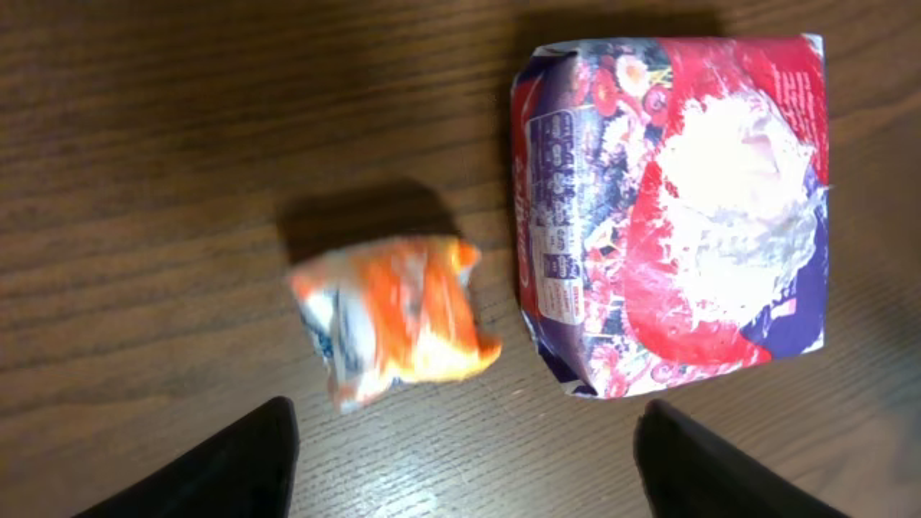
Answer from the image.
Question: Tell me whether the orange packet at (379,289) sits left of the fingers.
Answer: yes

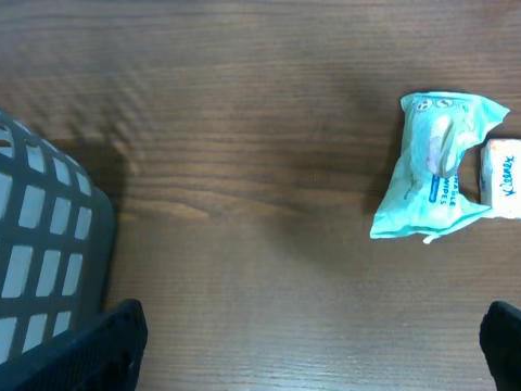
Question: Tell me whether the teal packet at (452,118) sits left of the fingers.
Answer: no

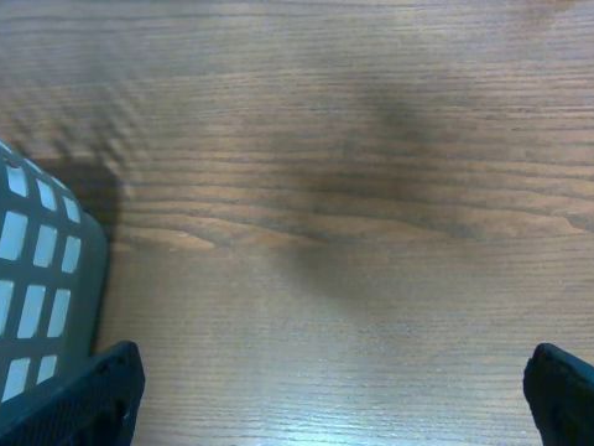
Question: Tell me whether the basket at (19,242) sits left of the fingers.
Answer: yes

